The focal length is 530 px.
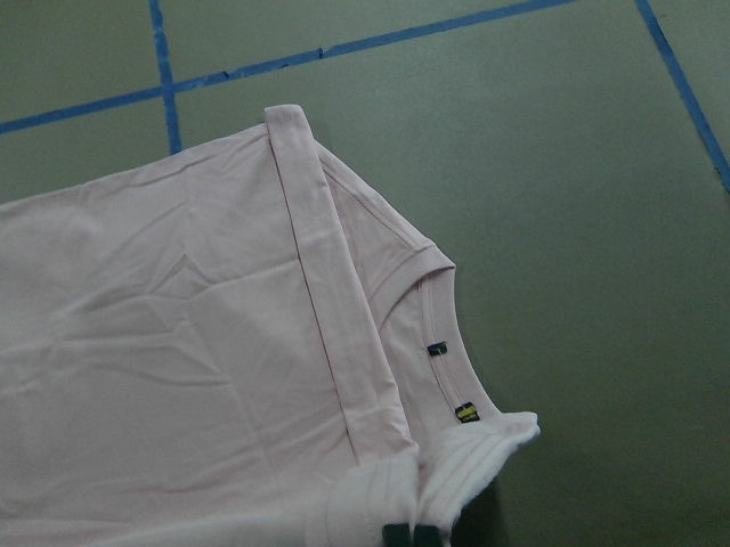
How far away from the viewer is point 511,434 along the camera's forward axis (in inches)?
11.71

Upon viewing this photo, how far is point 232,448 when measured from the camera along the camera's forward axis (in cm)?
34.2

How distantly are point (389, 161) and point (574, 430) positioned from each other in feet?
0.74

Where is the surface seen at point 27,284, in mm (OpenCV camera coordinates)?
(-246, 9, 383)

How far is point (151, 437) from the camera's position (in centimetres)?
34.5

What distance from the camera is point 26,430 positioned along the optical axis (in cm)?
35.0

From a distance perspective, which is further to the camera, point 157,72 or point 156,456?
point 157,72

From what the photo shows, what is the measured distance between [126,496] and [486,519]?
0.741 feet

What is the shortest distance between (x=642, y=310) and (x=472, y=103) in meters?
0.20

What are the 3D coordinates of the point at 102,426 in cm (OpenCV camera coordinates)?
(-17.5, 10.3, 34.9)

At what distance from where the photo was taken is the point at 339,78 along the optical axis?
1.386 ft

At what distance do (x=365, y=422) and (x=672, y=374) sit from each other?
20.1cm

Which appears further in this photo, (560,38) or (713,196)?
(560,38)

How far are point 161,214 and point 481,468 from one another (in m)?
0.28

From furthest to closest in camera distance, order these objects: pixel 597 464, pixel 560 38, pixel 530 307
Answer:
pixel 560 38 → pixel 530 307 → pixel 597 464

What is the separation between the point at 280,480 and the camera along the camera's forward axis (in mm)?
334

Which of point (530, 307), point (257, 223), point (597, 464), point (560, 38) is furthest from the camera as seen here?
point (560, 38)

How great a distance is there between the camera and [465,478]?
0.893 feet

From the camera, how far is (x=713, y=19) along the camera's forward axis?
42.0 centimetres

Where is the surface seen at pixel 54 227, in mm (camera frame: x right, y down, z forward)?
(-234, -33, 396)

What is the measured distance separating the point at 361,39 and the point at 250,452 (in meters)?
0.33

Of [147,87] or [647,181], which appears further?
[147,87]

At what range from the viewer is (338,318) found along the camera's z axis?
0.36m
